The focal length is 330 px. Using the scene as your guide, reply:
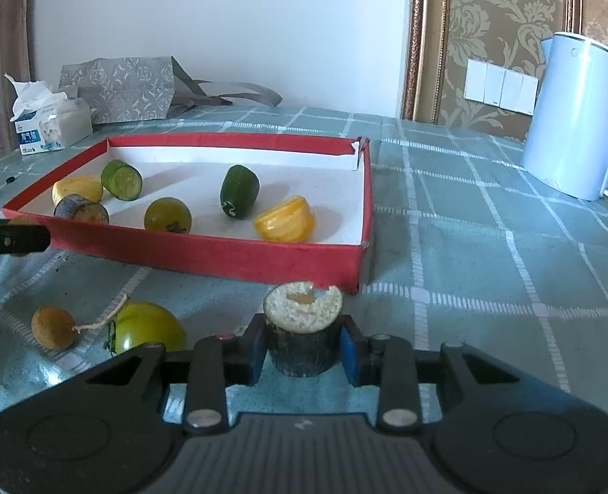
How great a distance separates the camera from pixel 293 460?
1.84 inches

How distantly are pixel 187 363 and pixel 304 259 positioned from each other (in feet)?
0.355

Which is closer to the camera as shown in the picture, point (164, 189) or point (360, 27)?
point (164, 189)

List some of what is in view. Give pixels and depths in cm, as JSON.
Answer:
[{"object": "small brown ball", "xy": [53, 329], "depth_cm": 13.8}, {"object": "red tray", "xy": [222, 261], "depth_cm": 19.4}, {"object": "green tomato-like fruit", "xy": [147, 327], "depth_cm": 13.4}]

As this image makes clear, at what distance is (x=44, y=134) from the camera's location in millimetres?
419

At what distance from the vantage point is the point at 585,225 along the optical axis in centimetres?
28.7

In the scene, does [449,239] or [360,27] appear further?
[360,27]

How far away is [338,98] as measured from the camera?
2.427 feet

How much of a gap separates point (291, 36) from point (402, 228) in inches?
25.28

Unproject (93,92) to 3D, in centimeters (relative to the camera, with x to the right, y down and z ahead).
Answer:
(-40.3, -29.4, 49.7)

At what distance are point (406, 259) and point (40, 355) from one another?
246 mm

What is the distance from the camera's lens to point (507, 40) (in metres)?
0.503

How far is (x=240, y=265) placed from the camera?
0.636ft

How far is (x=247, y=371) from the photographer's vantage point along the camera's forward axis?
8.8cm

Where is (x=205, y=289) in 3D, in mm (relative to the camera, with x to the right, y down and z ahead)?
(-60, 26, 197)

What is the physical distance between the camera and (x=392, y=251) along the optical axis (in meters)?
0.235

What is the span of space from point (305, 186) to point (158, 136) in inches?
7.69

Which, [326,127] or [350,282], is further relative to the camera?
[326,127]
